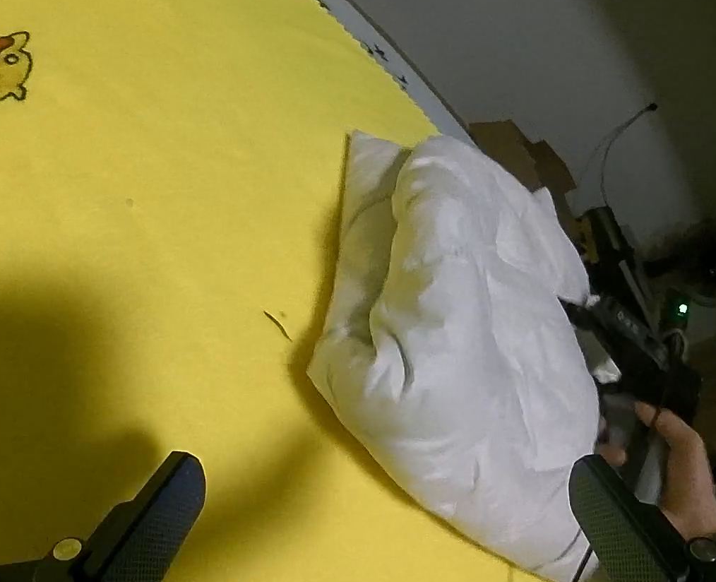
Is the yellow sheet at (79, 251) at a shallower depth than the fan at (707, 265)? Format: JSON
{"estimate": true}

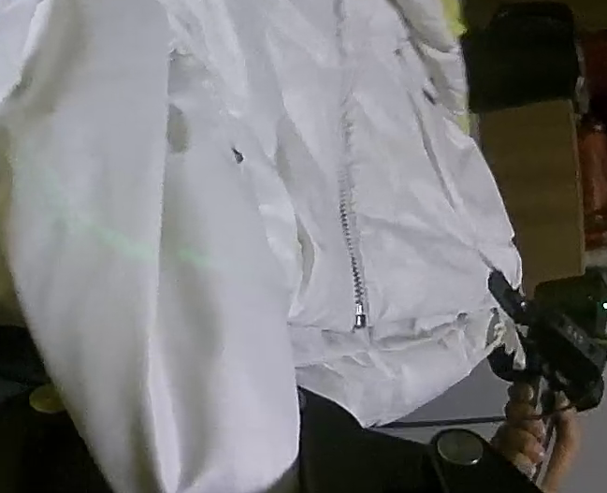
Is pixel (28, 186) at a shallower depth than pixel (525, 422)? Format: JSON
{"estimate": true}

